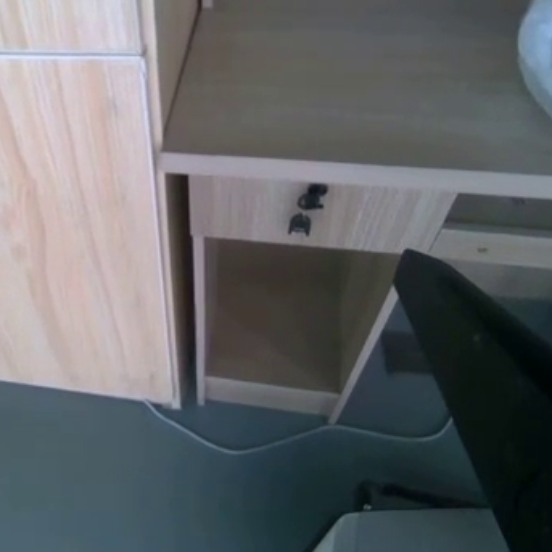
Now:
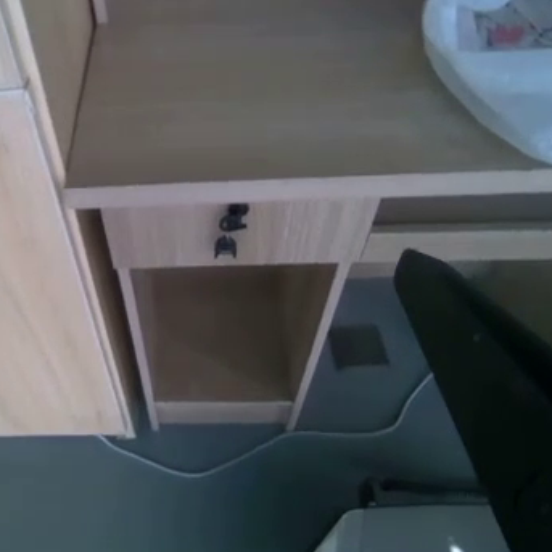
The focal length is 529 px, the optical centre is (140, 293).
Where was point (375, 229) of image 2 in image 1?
[449, 225]
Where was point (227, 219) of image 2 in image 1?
[306, 198]
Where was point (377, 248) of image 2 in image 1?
[447, 244]
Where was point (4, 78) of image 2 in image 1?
[126, 44]
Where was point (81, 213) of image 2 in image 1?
[170, 177]
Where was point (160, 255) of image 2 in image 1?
[236, 226]
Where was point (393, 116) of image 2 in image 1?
[479, 118]
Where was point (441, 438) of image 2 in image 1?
hidden
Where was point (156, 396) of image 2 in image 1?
[207, 370]
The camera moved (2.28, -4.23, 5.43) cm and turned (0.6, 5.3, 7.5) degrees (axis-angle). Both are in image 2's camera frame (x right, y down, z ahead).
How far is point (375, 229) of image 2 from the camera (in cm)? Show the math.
Match in image 1: (449, 225)
Lens distortion: small
With the camera's turn undone = (449, 225) rotated by (-0.6, -5.3, -7.5) degrees = (376, 199)
Disparity in y = 199 − 229 = -30 px
Pixels from centre = 199 − 293 = -94 px
Depth = (focal length × move down − pixels from centre × move ahead) ÷ disparity = (529 × (-4.23) − (-94) × 5.43) ÷ (-30) = (-2237.67 − (-510.42)) ÷ (-30) = -1727.25 ÷ (-30) = 57.6 cm
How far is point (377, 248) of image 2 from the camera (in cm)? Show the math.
Match in image 1: (447, 244)
Lens distortion: small
With the camera's turn undone = (447, 244) rotated by (-0.6, -5.3, -7.5) degrees = (376, 217)
Disparity in y = 217 − 248 = -31 px
Pixels from centre = 217 − 293 = -76 px
Depth = (focal length × move down − pixels from centre × move ahead) ÷ disparity = (529 × (-4.23) − (-76) × 5.43) ÷ (-31) = (-2237.67 − (-412.68)) ÷ (-31) = -1824.99 ÷ (-31) = 58.9 cm
